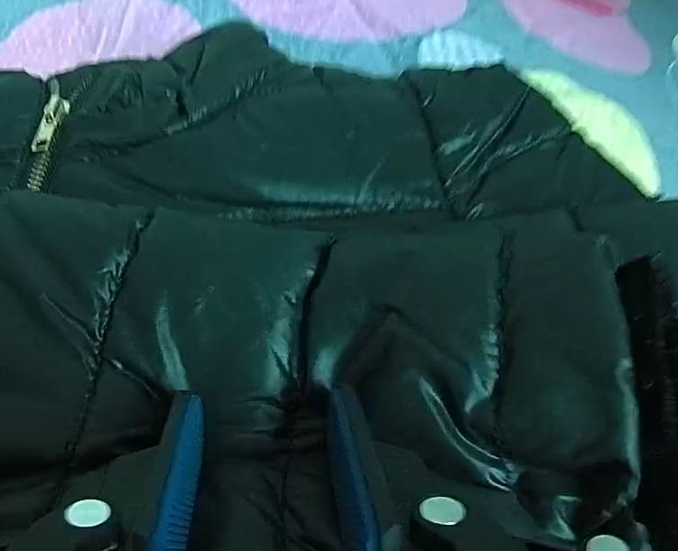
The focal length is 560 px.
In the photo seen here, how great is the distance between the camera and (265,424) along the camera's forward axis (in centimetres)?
11.9

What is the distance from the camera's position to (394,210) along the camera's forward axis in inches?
6.83

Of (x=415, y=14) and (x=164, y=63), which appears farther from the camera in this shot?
(x=415, y=14)

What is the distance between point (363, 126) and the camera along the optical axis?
18.6cm

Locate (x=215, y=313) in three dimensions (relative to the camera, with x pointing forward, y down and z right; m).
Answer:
(0.128, 0.009, -0.029)

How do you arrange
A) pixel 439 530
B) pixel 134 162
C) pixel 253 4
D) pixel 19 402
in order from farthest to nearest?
pixel 253 4, pixel 134 162, pixel 19 402, pixel 439 530

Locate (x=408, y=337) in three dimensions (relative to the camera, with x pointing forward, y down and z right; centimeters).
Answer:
(12.5, 1.4, 1.6)

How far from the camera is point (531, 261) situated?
0.471 ft

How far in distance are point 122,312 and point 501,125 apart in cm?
14.7

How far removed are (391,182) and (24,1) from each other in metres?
0.274

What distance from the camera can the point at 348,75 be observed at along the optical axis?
20.1 cm

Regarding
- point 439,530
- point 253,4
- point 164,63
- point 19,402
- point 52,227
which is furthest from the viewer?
point 253,4

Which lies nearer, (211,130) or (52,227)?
(52,227)

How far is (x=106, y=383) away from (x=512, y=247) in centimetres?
10.9

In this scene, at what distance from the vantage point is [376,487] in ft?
0.270

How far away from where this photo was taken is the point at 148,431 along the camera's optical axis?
0.110 metres

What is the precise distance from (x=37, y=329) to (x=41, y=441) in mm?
27

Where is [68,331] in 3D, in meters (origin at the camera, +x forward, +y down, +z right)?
(0.116, 0.013, -0.062)

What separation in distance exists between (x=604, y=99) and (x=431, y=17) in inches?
4.28

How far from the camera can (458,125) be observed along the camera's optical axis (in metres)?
0.192

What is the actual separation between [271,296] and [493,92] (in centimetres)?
12.8

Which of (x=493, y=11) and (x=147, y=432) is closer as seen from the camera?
(x=147, y=432)

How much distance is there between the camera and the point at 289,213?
0.554 feet
